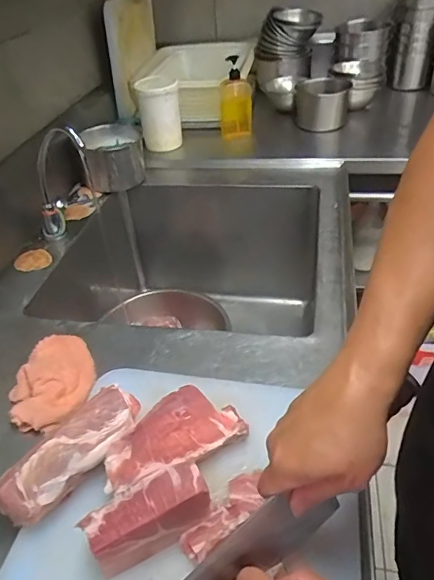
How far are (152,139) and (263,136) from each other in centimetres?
36.4

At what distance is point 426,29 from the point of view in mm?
1425

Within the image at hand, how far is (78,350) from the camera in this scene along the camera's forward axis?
27.93 inches

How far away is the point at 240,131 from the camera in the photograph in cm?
135.4

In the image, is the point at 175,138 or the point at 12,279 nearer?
the point at 12,279

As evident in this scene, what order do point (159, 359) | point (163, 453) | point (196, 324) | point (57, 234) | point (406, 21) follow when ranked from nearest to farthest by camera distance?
point (163, 453) < point (159, 359) < point (57, 234) < point (196, 324) < point (406, 21)

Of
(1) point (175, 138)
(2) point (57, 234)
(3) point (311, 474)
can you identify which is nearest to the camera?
(3) point (311, 474)

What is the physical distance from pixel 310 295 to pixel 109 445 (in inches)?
35.21

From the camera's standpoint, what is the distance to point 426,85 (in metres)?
1.510

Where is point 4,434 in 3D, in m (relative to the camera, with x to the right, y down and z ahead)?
(-0.291, 0.198, 0.626)

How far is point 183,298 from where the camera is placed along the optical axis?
1.207m

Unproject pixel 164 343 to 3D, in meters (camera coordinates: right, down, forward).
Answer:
(-0.084, 0.085, 0.735)

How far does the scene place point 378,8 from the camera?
4.968 ft

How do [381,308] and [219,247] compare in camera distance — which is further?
[219,247]

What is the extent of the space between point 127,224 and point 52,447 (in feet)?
2.549

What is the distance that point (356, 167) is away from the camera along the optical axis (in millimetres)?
1159

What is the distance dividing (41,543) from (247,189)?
0.909 m

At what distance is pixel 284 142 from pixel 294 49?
0.323 metres

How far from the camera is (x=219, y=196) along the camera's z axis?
1180mm

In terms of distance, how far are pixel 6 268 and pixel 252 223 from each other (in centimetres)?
60.5

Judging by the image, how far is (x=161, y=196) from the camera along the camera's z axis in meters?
1.169

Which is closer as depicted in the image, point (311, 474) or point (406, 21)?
point (311, 474)

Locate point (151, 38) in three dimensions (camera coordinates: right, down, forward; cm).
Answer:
(-22.2, -84.6, 157.2)
